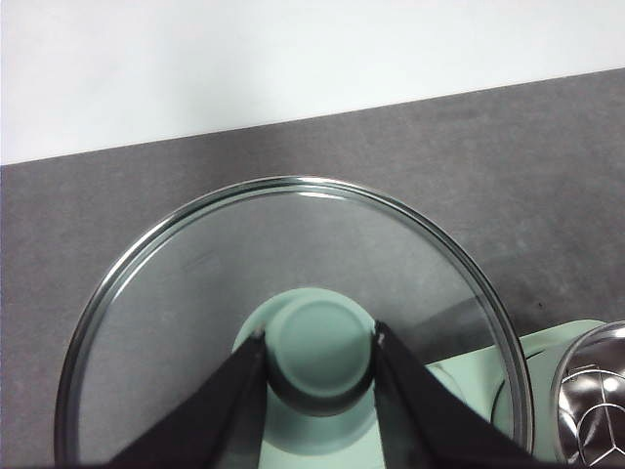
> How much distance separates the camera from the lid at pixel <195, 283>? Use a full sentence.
The camera sees the lid at pixel <195, 283> at a depth of 16.8 cm.
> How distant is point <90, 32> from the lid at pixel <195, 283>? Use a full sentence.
The estimated distance from point <90, 32> to the lid at pixel <195, 283> is 31.0 cm.
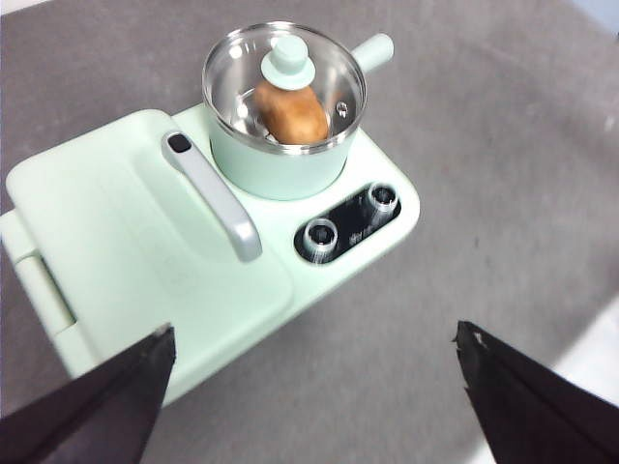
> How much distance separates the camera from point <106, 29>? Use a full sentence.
The camera sees point <106, 29> at a depth of 61.2 cm.
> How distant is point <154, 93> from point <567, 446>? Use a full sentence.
The estimated distance from point <154, 93> to point <567, 446> is 60.0 cm.
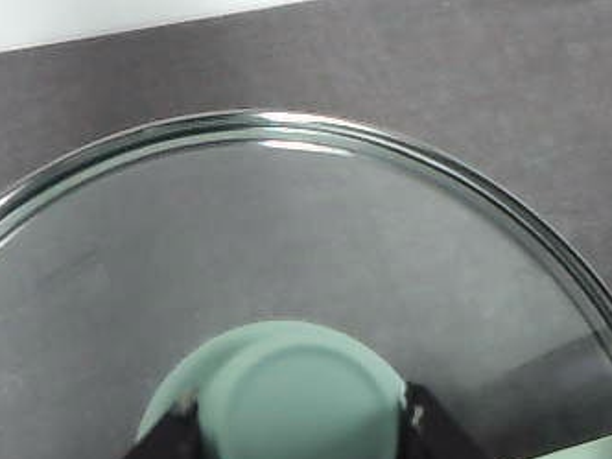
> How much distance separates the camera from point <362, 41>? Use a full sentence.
The camera sees point <362, 41> at a depth of 53.4 cm.
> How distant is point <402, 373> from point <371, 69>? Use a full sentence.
The estimated distance from point <402, 373> to point <371, 69> is 34.6 cm.
